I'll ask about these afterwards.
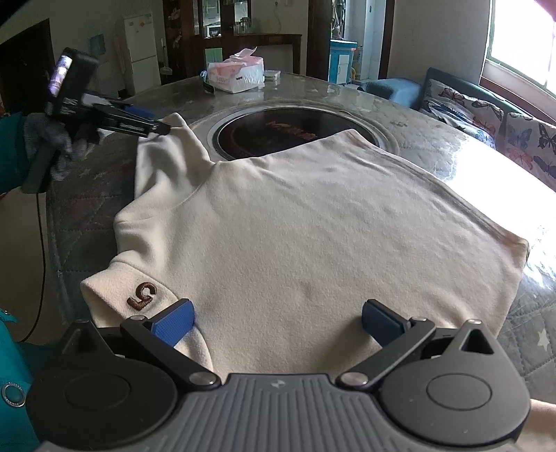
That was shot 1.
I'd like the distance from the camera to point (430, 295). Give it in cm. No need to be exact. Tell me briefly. The z-distance from the camera to point (430, 295) is 16 centimeters.
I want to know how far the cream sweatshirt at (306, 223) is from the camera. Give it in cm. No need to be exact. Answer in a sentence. The distance from the camera to the cream sweatshirt at (306, 223) is 21 centimeters.
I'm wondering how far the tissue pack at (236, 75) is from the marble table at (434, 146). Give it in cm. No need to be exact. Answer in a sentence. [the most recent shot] The distance of the marble table at (434, 146) from the tissue pack at (236, 75) is about 42 centimeters.
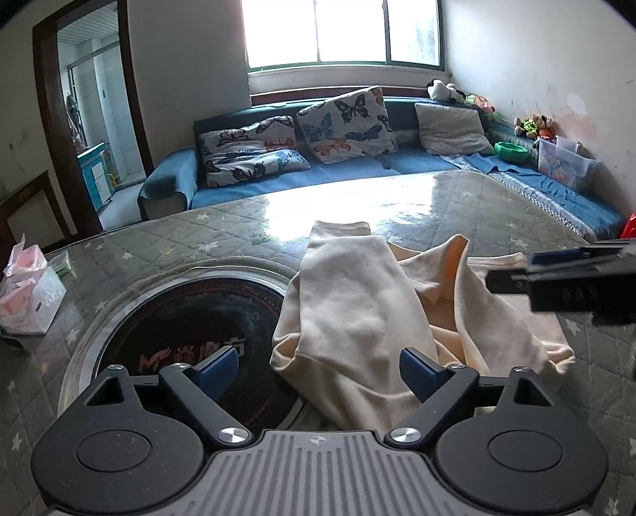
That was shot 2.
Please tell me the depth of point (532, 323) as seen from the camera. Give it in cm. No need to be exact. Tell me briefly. The photo places point (532, 323) at a depth of 23 centimeters.
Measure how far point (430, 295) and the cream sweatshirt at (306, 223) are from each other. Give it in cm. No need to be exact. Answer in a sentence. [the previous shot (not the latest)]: The distance of point (430, 295) from the cream sweatshirt at (306, 223) is about 11 centimeters.
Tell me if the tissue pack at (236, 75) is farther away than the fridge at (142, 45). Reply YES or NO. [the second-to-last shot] NO
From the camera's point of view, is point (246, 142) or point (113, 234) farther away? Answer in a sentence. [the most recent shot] Seen from the camera, of point (113, 234) and point (246, 142) the further one is point (246, 142).
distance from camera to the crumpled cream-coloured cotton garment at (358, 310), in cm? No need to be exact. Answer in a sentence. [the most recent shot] The estimated depth of the crumpled cream-coloured cotton garment at (358, 310) from the camera is 24 centimeters.
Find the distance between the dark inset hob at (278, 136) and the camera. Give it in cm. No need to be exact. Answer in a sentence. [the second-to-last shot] By my estimate, the dark inset hob at (278, 136) is 34 centimeters from the camera.
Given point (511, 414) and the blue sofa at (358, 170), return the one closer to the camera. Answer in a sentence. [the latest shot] Looking at point (511, 414) and the blue sofa at (358, 170), the camera sits closer to point (511, 414).
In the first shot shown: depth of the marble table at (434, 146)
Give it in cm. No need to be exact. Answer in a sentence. The z-distance from the camera to the marble table at (434, 146) is 35 centimeters.
